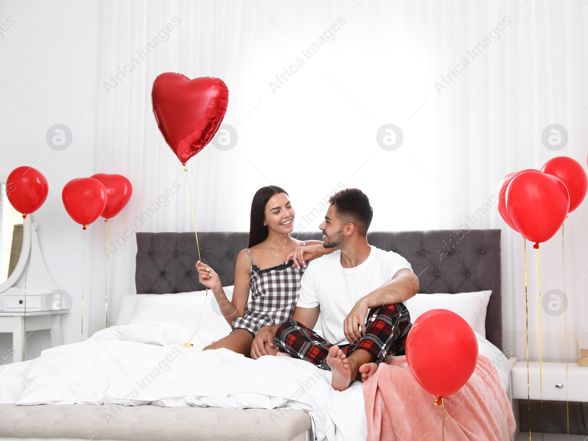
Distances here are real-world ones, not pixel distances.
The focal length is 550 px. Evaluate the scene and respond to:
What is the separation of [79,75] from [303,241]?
1.99m

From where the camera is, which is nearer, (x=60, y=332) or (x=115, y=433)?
(x=115, y=433)

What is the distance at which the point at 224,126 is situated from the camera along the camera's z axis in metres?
3.47

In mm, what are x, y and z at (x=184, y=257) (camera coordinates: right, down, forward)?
(-662, 225, 3320)

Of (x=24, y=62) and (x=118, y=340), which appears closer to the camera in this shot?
(x=118, y=340)

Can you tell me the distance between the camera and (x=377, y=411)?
1.63m

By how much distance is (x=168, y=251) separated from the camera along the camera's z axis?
335 cm

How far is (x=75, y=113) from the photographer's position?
372 centimetres

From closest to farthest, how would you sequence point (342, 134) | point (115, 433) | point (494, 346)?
point (115, 433) < point (494, 346) < point (342, 134)

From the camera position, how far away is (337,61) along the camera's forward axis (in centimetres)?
335

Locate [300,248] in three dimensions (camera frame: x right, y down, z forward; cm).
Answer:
(3, 13, 252)

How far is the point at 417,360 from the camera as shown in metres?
1.50

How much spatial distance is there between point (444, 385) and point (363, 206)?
99cm

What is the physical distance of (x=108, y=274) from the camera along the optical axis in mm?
3596

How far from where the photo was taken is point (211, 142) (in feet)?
11.5

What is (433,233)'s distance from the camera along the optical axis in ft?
9.90

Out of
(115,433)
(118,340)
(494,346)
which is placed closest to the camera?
(115,433)

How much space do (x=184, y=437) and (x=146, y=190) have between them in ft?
7.69

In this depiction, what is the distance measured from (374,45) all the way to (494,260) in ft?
4.77

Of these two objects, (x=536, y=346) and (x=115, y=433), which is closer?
(x=115, y=433)

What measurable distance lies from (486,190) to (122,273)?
2314mm

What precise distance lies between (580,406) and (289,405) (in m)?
1.91

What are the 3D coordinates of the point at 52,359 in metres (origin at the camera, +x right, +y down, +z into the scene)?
(-0.85, 0.49, 1.95)
